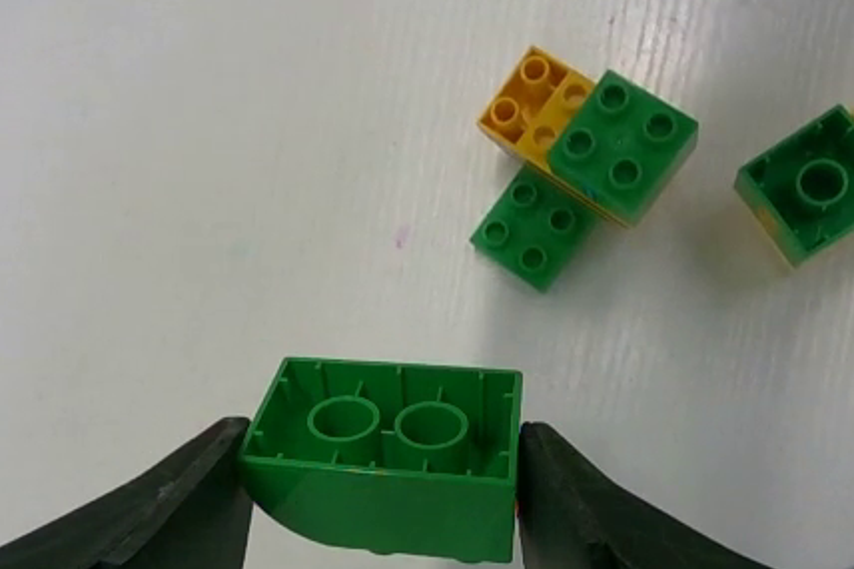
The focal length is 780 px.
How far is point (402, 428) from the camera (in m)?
0.137
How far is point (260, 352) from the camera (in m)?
0.301
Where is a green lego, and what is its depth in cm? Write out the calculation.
Pixel: (821, 182)
Edge pixels: (788, 139), (849, 230)
Apparent size = √((849 - 788)² + (230 - 139)²) = 110 px
Real size ≈ 3.0 cm
Depth = focal length × real size / apparent size = 780 × 3.0 / 110 = 21.3 cm
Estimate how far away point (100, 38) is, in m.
0.337
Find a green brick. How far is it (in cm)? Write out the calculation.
Pixel: (388, 460)
Edge pixels: (242, 451), (515, 467)
Apparent size = √((515 - 242)² + (467 - 451)²) = 273 px
Real size ≈ 4.6 cm
Depth = focal length × real size / apparent size = 780 × 4.6 / 273 = 13.1 cm
